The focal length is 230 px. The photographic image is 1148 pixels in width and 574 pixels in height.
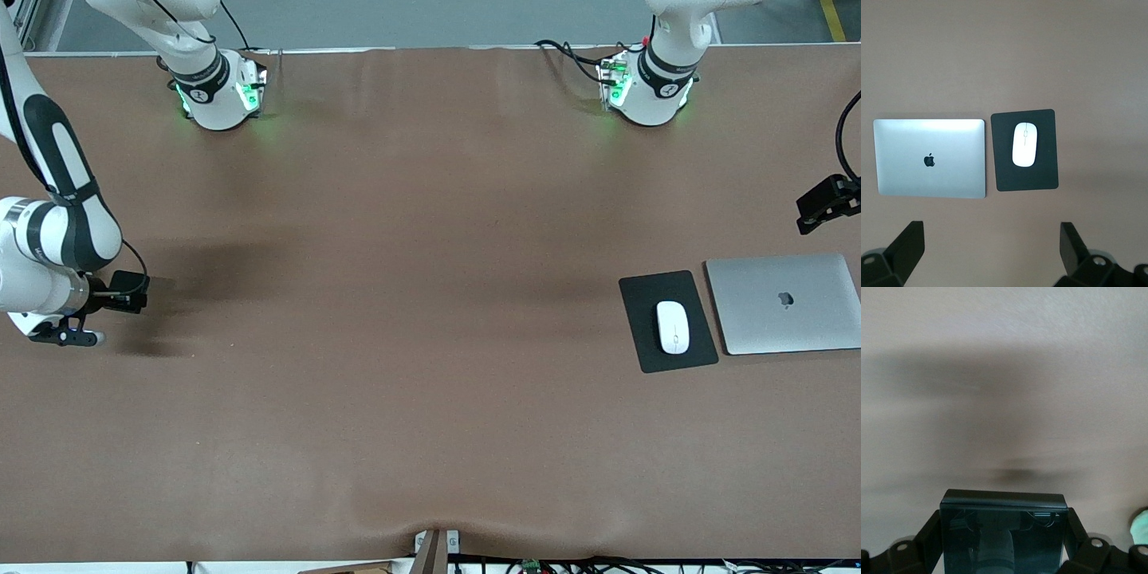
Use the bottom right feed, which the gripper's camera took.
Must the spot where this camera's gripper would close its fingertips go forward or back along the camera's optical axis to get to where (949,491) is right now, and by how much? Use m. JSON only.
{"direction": "back", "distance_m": 0.027}

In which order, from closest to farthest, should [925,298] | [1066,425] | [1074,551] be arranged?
[1074,551] < [925,298] < [1066,425]

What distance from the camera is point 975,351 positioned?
15.0 cm

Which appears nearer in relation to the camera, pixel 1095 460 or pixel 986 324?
pixel 986 324

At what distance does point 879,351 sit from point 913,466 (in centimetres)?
8.4

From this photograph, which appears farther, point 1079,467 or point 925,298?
point 1079,467

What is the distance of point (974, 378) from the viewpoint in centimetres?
15.6

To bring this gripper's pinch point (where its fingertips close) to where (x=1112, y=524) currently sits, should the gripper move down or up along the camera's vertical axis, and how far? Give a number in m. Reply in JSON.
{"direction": "down", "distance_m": 0.022}

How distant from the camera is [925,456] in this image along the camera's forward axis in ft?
0.583

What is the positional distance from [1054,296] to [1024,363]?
43 mm

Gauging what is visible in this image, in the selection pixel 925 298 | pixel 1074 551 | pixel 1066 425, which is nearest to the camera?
pixel 1074 551

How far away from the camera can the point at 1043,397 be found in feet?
0.521

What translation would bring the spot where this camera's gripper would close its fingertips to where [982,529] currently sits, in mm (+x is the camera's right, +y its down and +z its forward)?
(-13, -5, -33)

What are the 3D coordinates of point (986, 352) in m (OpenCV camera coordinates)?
(-0.011, -0.050, 0.150)

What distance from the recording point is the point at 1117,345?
145mm

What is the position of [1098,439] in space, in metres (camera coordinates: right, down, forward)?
(0.070, 0.007, 0.168)

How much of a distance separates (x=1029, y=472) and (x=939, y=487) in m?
0.073

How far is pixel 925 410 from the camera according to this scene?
0.165 m

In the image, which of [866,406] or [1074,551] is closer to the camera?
[1074,551]

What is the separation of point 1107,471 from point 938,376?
0.144m

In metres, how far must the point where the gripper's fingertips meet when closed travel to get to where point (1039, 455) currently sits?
0.050

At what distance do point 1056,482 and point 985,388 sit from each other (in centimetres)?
9.2

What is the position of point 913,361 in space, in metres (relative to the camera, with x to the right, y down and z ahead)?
(-0.058, -0.045, 0.153)

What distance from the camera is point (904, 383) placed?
0.159 m

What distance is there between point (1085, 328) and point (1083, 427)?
6.7 cm

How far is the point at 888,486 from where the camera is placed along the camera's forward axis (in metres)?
0.188

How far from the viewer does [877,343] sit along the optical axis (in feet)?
0.494
